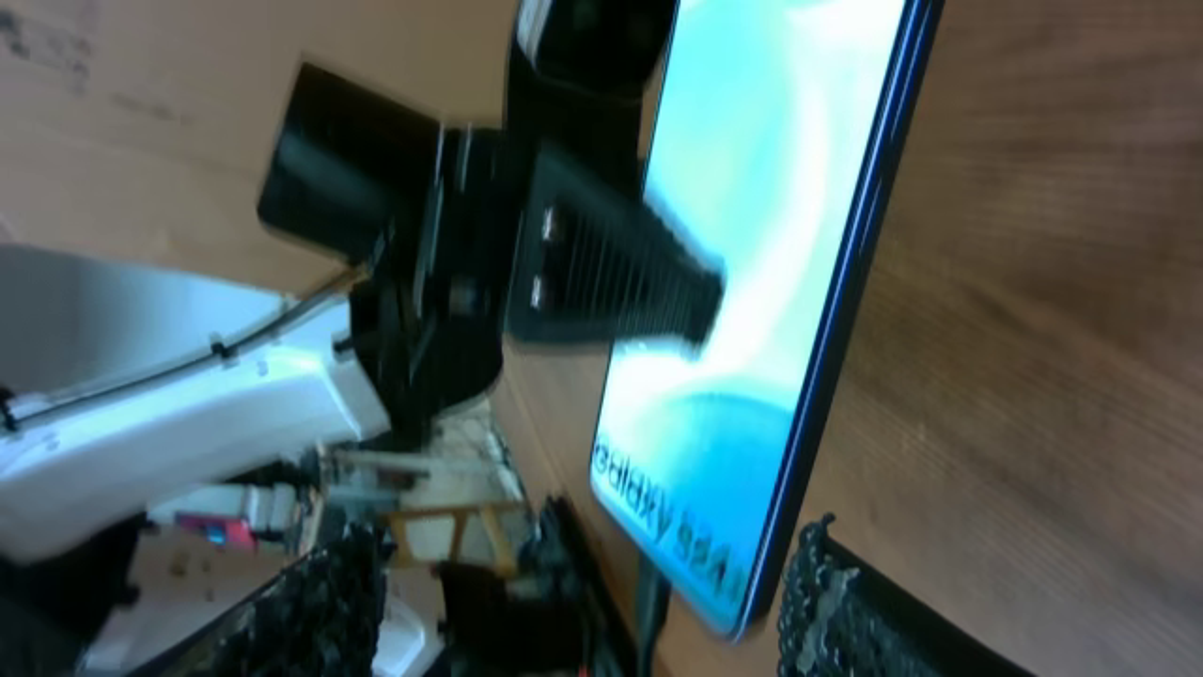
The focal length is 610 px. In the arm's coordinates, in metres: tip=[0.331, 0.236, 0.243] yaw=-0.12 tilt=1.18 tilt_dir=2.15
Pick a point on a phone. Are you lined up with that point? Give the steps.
Phone: pixel (796, 72)
Spot straight below the gripper: (1185, 565)
Gap right in the picture ~ 0.025 m (measured in the arm's xy plane; from this camera angle, the point appears left of the landing spot)
Gap up in the picture ~ 0.094 m
Picture right, in the arm's axes = (cos(yaw), sin(yaw)) = (cos(-0.12), sin(-0.12)) = (0.993, -0.120)
Picture up, in the arm's axes = (-sin(yaw), cos(yaw)) = (0.120, 0.993)
Move = gap right * picture right + gap up * picture up = 0.025 * (0.993, -0.120) + 0.094 * (0.120, 0.993) = (0.036, 0.090) m
New position = tip + move = (0.331, 0.236) + (0.036, 0.090) = (0.367, 0.326) m
Length of the move = sqrt(0.036**2 + 0.090**2) = 0.097 m
Lined up (within 0.02 m)? 0.097 >= 0.02, so no
